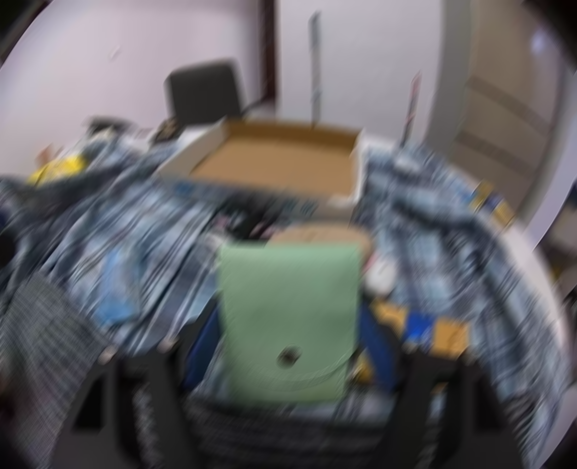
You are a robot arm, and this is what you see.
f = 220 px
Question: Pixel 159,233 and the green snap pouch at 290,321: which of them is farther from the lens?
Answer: pixel 159,233

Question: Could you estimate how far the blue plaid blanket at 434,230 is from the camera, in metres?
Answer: 0.209

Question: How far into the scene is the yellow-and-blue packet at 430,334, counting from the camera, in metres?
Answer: 0.120

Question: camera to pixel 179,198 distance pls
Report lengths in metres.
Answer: 0.257

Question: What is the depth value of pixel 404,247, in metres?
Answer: 0.204

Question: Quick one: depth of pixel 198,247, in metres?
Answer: 0.206

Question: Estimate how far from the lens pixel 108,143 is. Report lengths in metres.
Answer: 0.293

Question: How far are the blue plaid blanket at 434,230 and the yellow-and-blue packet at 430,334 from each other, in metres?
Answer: 0.131

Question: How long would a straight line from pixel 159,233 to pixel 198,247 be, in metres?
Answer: 0.061

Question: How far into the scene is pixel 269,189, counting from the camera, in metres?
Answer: 0.208

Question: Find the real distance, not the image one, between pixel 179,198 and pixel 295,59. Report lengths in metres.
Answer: 1.291

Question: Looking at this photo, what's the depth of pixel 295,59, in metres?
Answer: 1.045

